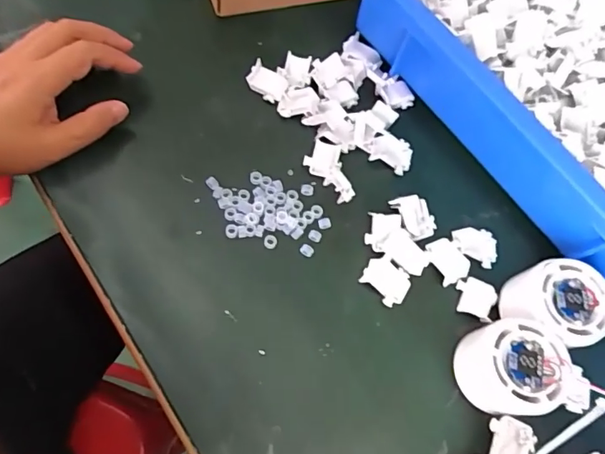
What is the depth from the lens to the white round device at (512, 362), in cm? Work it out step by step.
Edge pixels: (452, 371), (582, 372)
True size across the line of sight ≈ 8.6 cm
Size in the image = √((582 - 452)² + (372 - 371)²) = 130 px
Focal length ≈ 490 px
Depth = focal length · true size / size in the image = 490 · 8.6 / 130 = 32.4 cm
